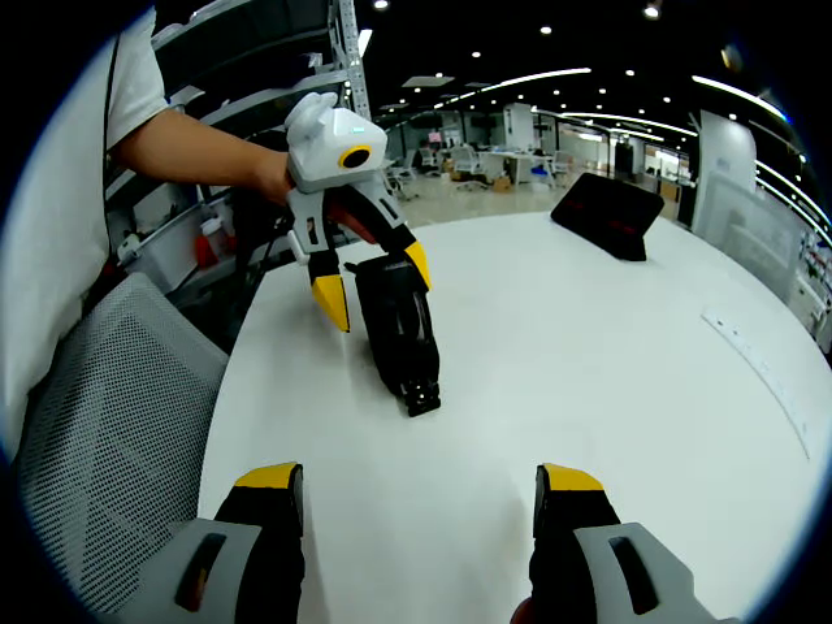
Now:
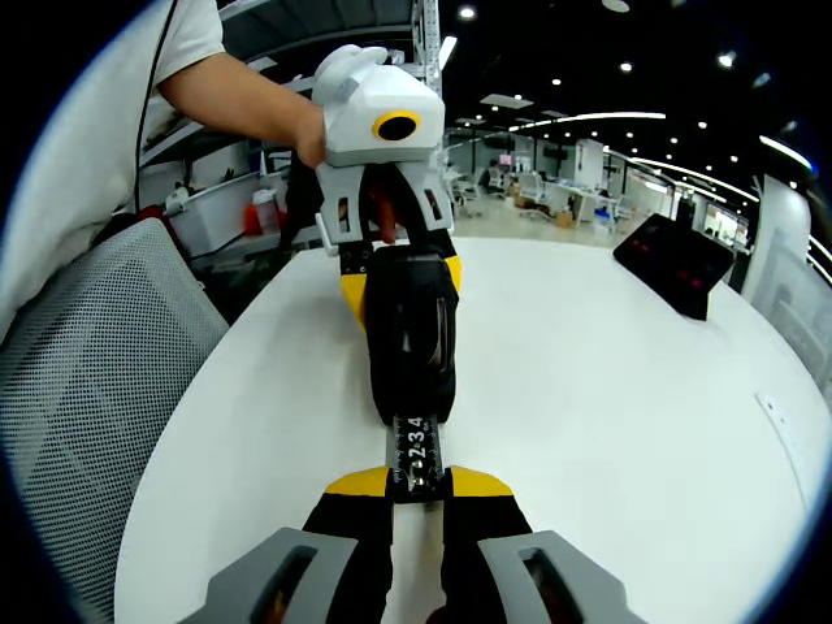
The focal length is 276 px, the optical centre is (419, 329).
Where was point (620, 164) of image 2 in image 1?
[551, 121]
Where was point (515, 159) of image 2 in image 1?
[444, 134]
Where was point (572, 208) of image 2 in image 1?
[509, 172]
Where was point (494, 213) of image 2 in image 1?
[432, 191]
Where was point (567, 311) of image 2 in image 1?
[515, 276]
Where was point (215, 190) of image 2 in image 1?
[163, 230]
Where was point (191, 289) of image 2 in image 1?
[187, 329]
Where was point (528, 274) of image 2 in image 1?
[476, 251]
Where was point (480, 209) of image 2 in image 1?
[417, 191]
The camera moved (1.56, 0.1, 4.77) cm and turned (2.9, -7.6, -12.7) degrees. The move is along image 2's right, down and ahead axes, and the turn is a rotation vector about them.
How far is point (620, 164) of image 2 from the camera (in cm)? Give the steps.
Match in image 1: (551, 121)
Lens distortion: too large to triangulate
Estimated depth ≈ 363.0 cm
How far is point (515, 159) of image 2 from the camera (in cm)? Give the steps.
Match in image 1: (444, 134)
Lens distortion: too large to triangulate
Estimated depth ≈ 461.1 cm
